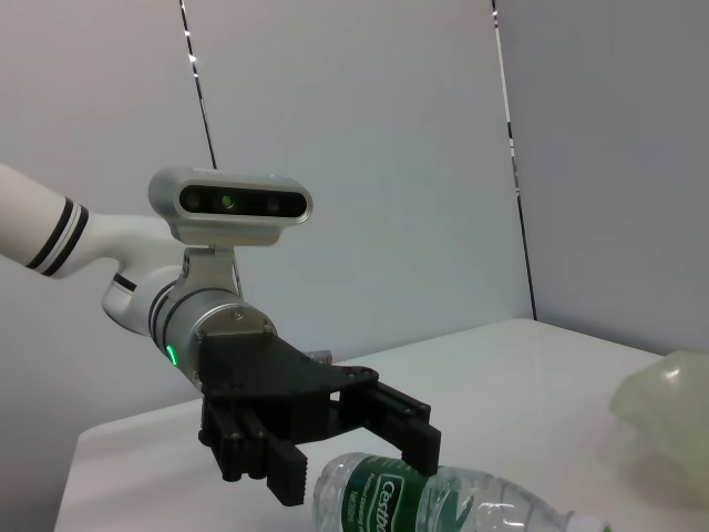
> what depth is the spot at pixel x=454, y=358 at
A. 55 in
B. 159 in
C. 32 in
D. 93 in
C. 32 in
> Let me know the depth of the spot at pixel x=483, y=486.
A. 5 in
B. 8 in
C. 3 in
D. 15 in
D. 15 in
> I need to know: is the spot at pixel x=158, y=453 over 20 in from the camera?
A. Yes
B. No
A. Yes
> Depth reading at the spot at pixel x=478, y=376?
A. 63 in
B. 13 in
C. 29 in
C. 29 in
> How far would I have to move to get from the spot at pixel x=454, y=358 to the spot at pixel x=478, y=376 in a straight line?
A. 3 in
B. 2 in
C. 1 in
A. 3 in
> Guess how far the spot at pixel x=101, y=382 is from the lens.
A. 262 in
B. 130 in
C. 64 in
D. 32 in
D. 32 in
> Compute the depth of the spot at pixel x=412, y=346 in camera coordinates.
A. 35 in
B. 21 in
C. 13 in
A. 35 in
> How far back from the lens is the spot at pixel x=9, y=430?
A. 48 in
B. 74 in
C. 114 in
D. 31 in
D. 31 in
